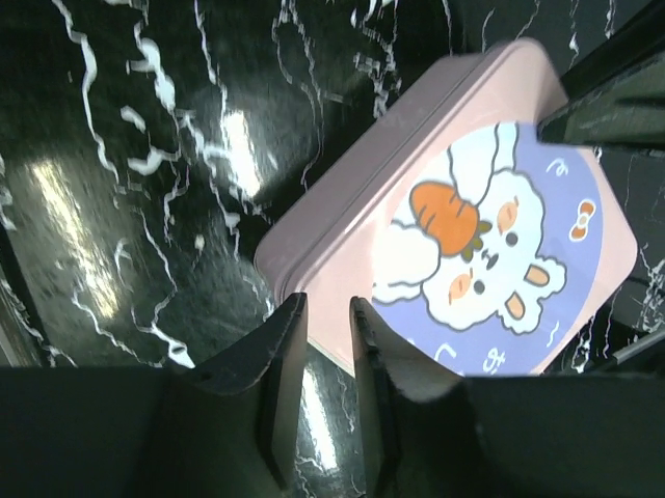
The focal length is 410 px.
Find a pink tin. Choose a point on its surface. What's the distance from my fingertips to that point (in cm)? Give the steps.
Where the fingertips would meet: at (328, 305), depth ≈ 14.9 cm
Pink tin: at (485, 239), depth ≈ 21.5 cm
Forward = object depth - fingertip depth = 21.5 - 14.9 = 6.6 cm
Right of the fingertips ≈ 8.2 cm
Down from the fingertips ≈ -2.7 cm
Distance = sqrt(forward^2 + right^2 + down^2) = sqrt(6.6^2 + 8.2^2 + (-2.7)^2) = 10.9 cm
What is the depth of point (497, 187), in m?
0.206
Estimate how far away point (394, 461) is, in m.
0.065
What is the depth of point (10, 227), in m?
0.182
